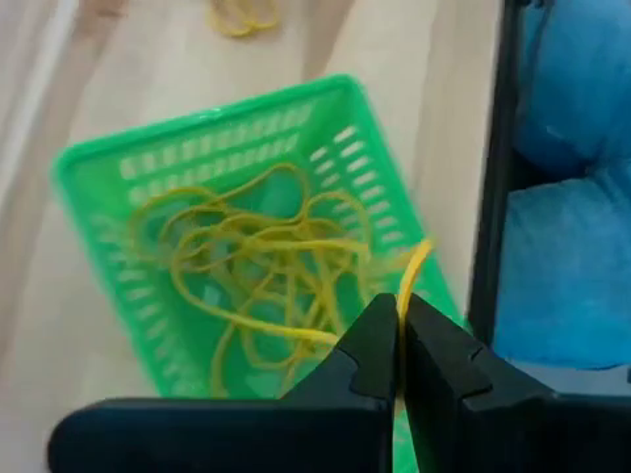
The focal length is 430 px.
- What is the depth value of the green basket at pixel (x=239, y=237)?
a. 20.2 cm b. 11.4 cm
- a
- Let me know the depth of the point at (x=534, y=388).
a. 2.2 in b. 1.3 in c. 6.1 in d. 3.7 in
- a
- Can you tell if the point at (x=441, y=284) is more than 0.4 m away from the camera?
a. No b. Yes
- a
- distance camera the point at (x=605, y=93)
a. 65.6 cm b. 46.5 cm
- b
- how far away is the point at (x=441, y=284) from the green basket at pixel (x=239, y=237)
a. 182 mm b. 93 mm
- b
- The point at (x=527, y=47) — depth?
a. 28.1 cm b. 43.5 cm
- a
